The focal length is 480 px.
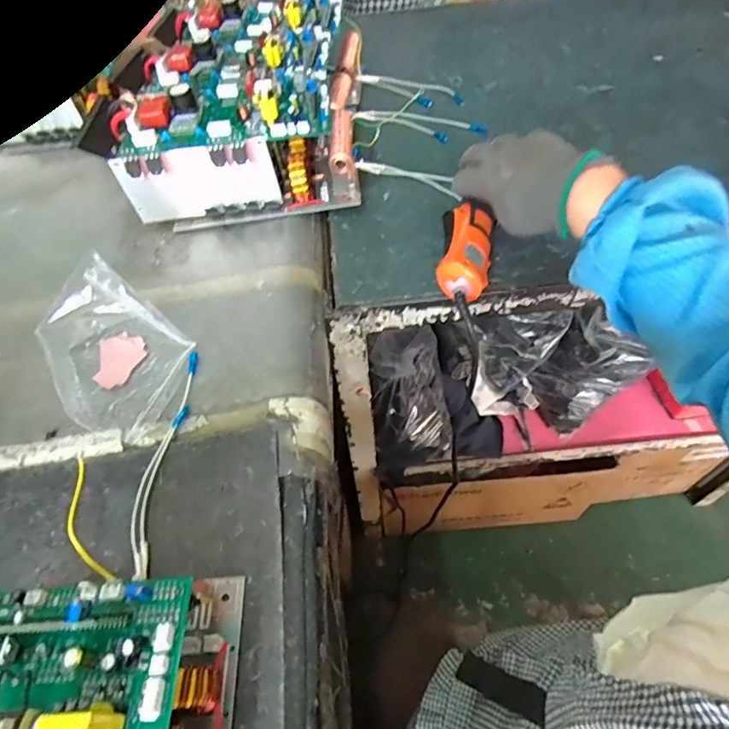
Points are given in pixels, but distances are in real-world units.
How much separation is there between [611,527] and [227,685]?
1.040m

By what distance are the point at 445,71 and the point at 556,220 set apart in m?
0.591

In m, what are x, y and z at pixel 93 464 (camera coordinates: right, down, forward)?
(-0.229, 0.084, 0.409)

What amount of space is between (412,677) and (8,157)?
46.12 inches

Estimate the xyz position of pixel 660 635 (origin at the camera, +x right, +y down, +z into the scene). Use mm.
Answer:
(151, 139, 247)

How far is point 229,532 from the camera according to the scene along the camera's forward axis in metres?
0.368

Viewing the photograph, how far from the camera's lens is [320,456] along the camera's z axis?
0.406 meters

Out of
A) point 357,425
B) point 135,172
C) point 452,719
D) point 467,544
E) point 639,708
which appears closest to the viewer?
point 639,708

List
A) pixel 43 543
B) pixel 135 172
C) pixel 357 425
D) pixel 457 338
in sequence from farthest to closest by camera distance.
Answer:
pixel 457 338 → pixel 357 425 → pixel 135 172 → pixel 43 543

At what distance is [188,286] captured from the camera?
530 millimetres

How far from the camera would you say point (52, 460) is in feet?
1.372

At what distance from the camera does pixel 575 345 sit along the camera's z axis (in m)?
0.783

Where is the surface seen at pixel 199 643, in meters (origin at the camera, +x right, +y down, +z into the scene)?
(-0.107, 0.182, 0.314)

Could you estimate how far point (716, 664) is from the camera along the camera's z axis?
202mm

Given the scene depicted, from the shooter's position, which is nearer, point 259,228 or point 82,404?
point 82,404

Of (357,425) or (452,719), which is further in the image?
(357,425)

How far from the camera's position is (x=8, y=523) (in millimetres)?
387

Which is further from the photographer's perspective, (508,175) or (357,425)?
(357,425)

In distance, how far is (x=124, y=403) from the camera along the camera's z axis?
0.448 m

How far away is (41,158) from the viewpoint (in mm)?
764

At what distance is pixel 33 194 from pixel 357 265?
0.508 metres

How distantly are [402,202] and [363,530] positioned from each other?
0.706 m

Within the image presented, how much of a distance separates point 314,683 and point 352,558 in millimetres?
760
